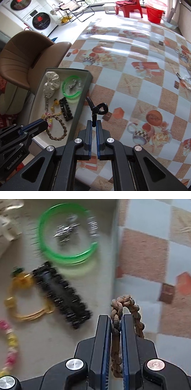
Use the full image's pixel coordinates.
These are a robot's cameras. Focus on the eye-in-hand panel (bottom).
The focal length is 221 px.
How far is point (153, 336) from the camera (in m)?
0.257
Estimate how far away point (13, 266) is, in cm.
23.7
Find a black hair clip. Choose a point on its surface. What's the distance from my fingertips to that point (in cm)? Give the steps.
Where the fingertips would meet: pixel (116, 322), depth ≈ 13.1 cm
Black hair clip: pixel (62, 296), depth ≈ 23.3 cm
Ahead = object depth - fingertip depth = 23.3 - 13.1 = 10.2 cm
Right of the fingertips ≈ -5.8 cm
Down from the fingertips ≈ -0.1 cm
Distance = √(ahead² + right² + down²) = √(10.2² + (-5.8)² + (-0.1)²) = 11.7 cm
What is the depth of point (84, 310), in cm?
23.7
